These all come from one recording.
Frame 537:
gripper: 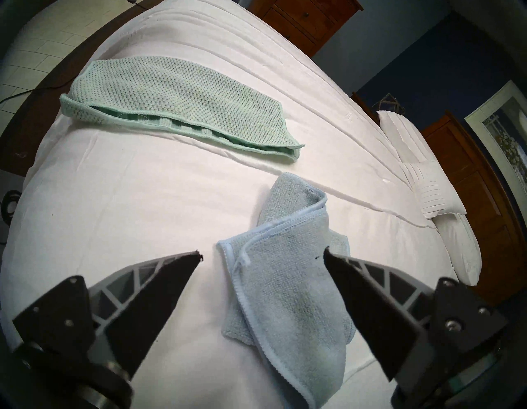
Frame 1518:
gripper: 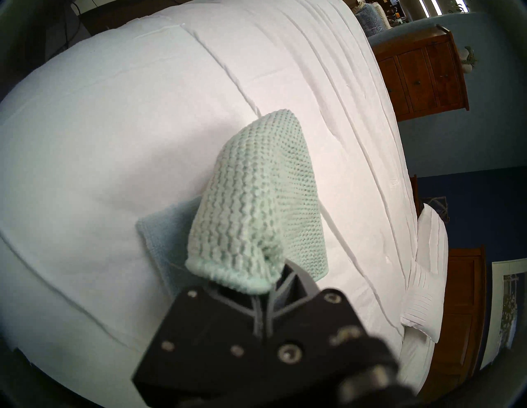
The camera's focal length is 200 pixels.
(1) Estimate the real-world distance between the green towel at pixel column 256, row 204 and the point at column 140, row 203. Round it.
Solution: 8 cm.
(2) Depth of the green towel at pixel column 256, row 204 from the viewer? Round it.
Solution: 9 cm.
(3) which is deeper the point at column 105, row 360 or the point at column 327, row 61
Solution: The point at column 327, row 61.
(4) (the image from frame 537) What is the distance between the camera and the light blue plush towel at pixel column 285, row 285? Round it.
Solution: 14 cm.
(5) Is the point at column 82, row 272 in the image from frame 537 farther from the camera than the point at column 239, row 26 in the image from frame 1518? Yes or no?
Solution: No.
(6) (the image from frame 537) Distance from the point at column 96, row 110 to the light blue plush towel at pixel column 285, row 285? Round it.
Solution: 22 cm.
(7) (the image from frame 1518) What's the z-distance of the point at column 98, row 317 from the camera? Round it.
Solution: 10 cm.
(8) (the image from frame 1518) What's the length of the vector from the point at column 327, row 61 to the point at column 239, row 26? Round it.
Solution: 22 cm.
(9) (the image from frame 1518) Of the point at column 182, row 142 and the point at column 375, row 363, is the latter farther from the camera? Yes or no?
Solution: No.
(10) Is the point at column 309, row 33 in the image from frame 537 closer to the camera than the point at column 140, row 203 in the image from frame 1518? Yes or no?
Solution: No.
